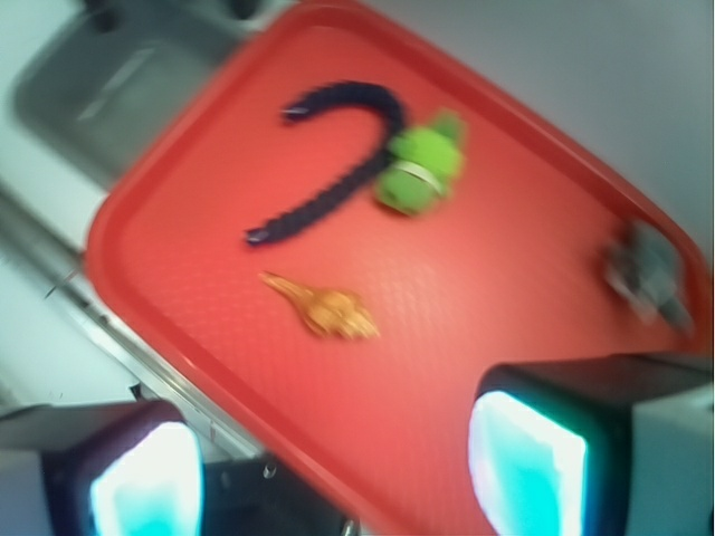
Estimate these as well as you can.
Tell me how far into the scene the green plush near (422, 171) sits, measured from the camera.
9 inches
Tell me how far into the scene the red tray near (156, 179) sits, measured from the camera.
10 inches
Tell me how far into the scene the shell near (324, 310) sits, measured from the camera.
9 inches
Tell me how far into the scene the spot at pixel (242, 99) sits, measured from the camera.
11 inches
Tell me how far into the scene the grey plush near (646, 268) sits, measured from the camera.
9 inches
